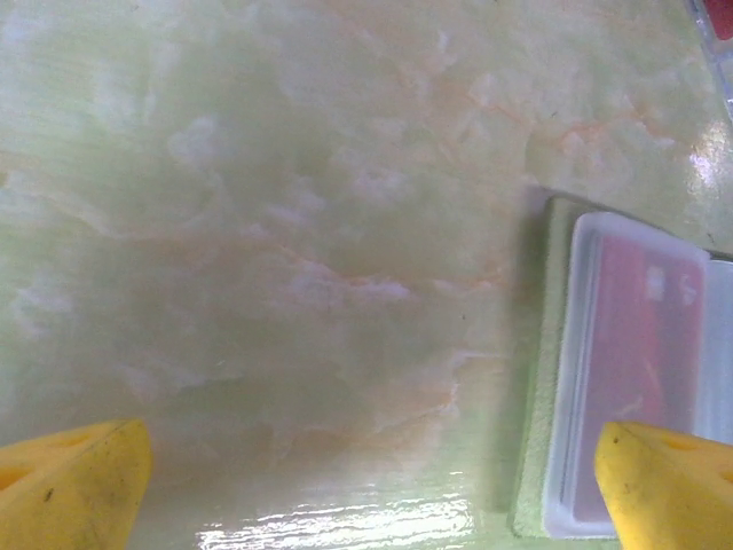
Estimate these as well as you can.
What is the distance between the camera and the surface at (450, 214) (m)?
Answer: 0.141 metres
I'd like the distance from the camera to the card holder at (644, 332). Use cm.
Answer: 15.0 centimetres
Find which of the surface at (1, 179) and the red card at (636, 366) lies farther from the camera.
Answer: The red card at (636, 366)
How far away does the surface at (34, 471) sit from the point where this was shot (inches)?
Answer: 2.7 inches
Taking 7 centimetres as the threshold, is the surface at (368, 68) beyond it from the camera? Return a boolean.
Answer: True
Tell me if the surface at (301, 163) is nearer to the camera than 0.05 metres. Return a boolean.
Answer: False
